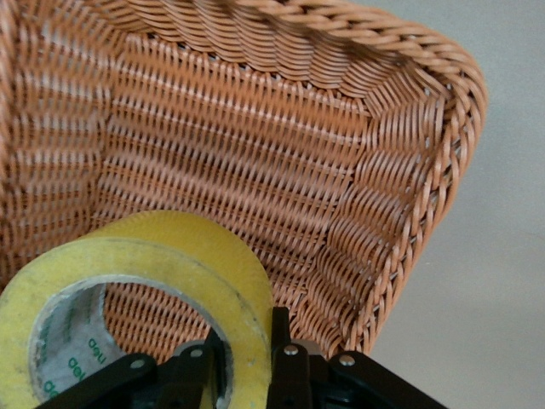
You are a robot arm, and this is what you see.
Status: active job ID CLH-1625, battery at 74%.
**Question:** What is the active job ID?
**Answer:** CLH-1625

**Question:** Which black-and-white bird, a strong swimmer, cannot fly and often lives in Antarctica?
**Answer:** That bird is the penguin.

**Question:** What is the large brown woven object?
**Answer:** A wicker basket

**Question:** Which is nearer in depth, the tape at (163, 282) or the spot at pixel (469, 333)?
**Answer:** The tape at (163, 282).

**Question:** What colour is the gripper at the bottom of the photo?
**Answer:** The gripper is black.

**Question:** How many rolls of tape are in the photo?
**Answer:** One roll

